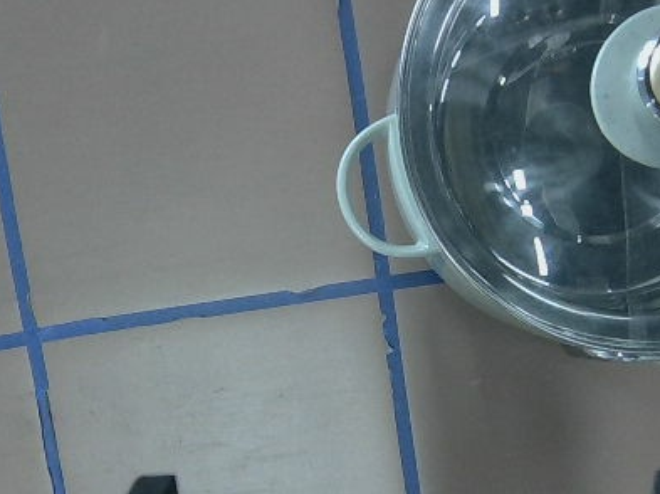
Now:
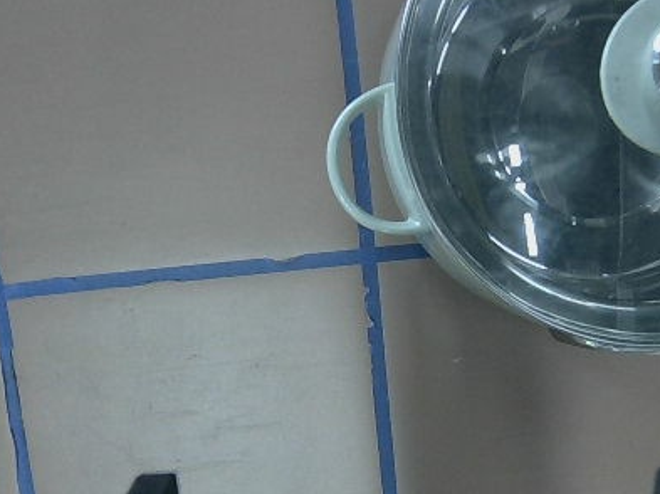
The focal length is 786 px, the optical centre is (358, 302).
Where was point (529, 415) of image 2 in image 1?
[551, 433]
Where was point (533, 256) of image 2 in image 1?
[543, 275]
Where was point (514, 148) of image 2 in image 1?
[519, 173]
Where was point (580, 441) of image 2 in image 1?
[603, 457]
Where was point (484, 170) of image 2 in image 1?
[492, 197]
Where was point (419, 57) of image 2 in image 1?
[420, 88]
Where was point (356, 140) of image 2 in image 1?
[367, 172]
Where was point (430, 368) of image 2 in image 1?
[450, 391]
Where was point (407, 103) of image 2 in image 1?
[410, 131]
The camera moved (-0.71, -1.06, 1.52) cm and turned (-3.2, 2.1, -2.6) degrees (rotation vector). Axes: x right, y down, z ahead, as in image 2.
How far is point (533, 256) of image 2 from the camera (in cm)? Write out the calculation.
Same point in image 1: (543, 275)
Lens distortion: small
Without the rotation = (543, 275) rotated by (3.2, -2.1, 2.6) degrees = (515, 239)
Disparity in x = 515 - 533 = -18 px
Pixels from centre = 515 - 358 = 157 px
Depth = (focal length * move right - pixels from centre * move ahead) / disparity = (786 * (-0.71) - 157 * 1.52) / (-18) = (-558.06 - 238.64) / (-18) = -796.7 / (-18) = 44.3 cm
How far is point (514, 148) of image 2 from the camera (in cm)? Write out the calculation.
Same point in image 1: (519, 173)
Lens distortion: small
Without the rotation = (519, 173) rotated by (3.2, -2.1, 2.6) degrees = (497, 135)
Disparity in x = 497 - 514 = -17 px
Pixels from centre = 497 - 358 = 139 px
Depth = (focal length * move right - pixels from centre * move ahead) / disparity = (786 * (-0.71) - 139 * 1.52) / (-17) = (-558.06 - 211.28) / (-17) = -769.34 / (-17) = 45.3 cm
